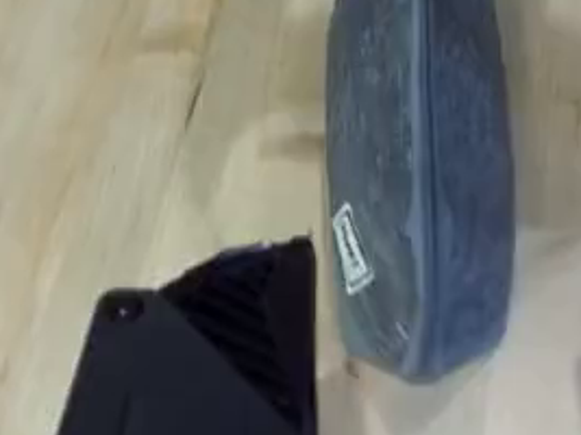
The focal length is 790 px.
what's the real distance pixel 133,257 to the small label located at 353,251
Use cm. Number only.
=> 13.4
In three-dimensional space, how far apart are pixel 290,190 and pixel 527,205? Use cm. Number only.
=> 12.2
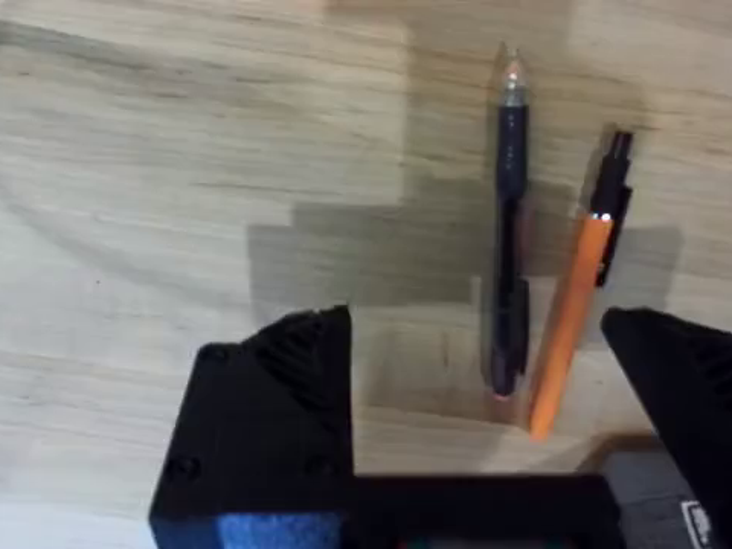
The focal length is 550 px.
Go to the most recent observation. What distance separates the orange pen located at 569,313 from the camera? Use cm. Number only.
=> 24.1
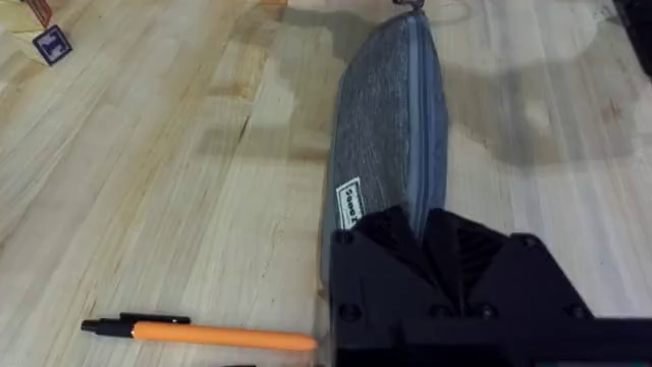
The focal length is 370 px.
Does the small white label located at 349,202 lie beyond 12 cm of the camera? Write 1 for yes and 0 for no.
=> 1
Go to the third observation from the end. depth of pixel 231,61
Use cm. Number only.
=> 45.9
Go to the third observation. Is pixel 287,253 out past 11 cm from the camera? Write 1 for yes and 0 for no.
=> 1
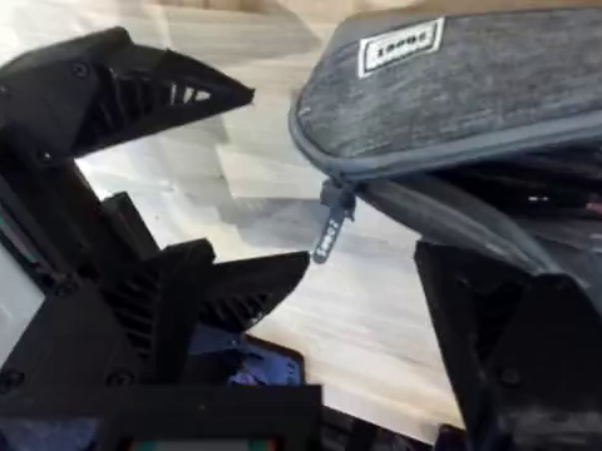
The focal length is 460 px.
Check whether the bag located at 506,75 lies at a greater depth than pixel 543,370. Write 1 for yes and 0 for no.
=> 1
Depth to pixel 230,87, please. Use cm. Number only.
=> 18.9
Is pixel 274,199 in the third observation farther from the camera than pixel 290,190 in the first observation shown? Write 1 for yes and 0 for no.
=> 0
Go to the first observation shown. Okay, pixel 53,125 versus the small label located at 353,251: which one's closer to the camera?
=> small label located at 353,251
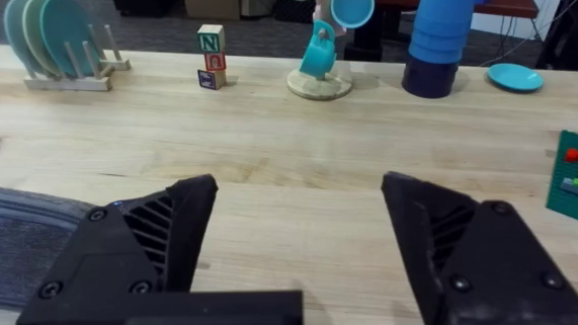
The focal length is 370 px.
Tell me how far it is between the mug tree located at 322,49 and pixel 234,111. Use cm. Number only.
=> 14.7
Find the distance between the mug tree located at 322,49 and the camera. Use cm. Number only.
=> 48.1
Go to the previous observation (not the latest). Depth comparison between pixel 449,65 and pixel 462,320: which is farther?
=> pixel 449,65
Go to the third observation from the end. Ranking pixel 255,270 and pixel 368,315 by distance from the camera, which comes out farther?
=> pixel 255,270
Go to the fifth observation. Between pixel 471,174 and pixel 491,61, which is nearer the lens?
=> pixel 471,174
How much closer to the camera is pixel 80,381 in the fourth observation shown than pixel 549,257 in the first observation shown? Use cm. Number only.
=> 27.1
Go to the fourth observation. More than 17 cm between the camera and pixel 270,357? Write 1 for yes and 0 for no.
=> 1
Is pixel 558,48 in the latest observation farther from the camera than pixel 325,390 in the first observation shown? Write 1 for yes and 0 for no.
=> 1
